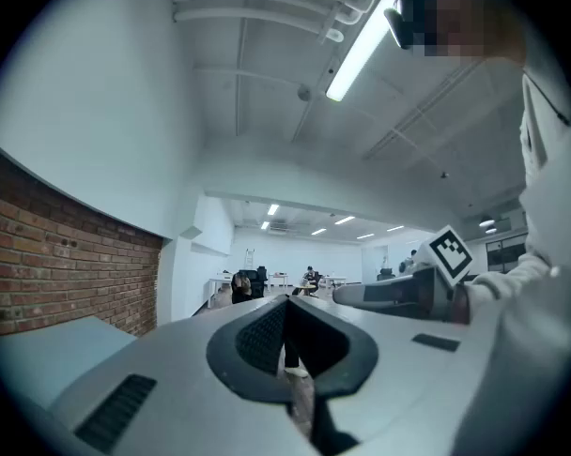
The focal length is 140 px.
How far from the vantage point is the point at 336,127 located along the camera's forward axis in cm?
201.1

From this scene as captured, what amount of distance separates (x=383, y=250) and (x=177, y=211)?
284.17 inches

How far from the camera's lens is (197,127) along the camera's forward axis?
1460mm

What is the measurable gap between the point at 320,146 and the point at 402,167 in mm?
2254

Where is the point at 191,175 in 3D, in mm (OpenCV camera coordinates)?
(-1285, -708, 1652)

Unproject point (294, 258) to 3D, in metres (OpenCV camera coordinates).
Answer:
(0.398, 1.369, 6.234)

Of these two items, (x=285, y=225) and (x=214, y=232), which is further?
(x=285, y=225)

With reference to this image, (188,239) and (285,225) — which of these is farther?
(285,225)

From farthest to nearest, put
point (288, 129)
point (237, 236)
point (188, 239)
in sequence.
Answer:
point (237, 236) > point (288, 129) > point (188, 239)

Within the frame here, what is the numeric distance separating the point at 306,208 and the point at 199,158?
6.013 ft

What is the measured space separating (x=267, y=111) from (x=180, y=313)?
3.058 metres

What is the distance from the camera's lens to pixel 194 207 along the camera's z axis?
1545mm

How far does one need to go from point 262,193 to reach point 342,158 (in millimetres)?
1751

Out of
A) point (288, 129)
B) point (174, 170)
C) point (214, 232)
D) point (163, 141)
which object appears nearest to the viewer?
point (163, 141)

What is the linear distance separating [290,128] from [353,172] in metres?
1.425

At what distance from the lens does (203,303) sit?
9.796 feet

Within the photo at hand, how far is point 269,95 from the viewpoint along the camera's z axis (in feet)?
4.792

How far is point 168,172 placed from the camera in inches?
44.42

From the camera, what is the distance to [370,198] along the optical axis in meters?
2.447

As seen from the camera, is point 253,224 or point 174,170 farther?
point 253,224

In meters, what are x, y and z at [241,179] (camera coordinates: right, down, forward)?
(-0.622, -0.690, 1.905)

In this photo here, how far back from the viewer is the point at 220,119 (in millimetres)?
1659

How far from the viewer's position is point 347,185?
2.371m
